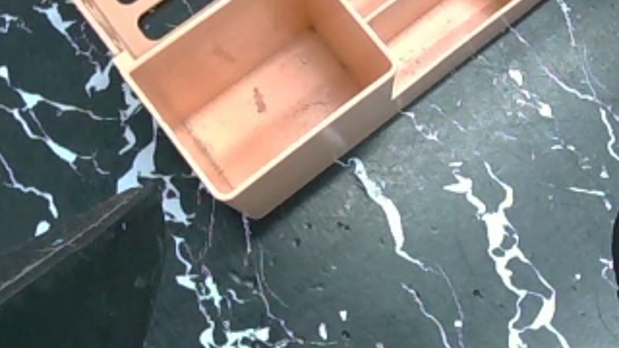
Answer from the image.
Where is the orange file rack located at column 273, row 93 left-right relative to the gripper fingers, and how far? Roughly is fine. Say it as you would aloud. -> Left six centimetres.
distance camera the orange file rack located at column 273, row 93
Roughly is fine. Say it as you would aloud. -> Thirty-seven centimetres.
